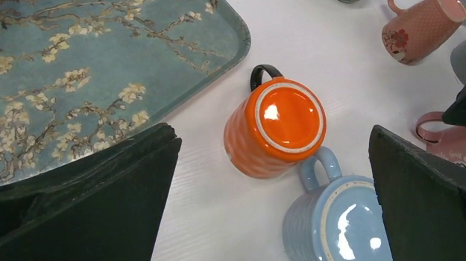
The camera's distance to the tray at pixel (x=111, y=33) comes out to 35 centimeters.
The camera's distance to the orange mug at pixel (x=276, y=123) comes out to 30 centimeters.
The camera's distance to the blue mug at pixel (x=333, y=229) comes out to 28 centimeters.
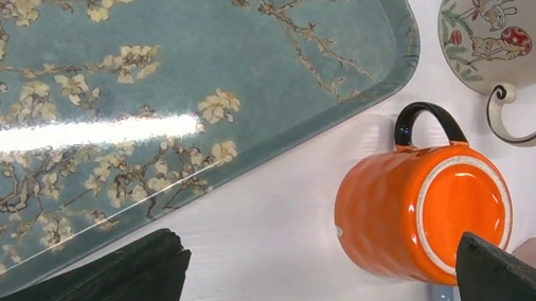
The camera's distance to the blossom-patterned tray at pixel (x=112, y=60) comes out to 26 centimeters.
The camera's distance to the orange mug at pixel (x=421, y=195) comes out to 25 centimeters.
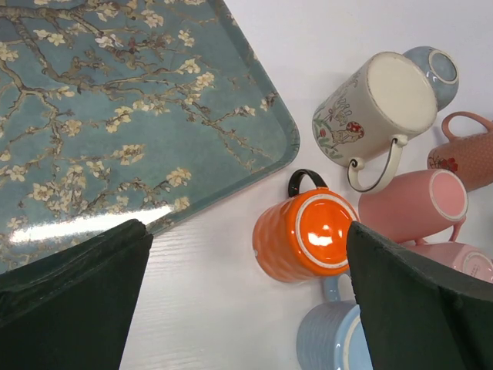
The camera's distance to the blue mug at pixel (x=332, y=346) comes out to 28 centimeters.
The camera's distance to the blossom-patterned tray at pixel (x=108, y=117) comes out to 34 centimeters.
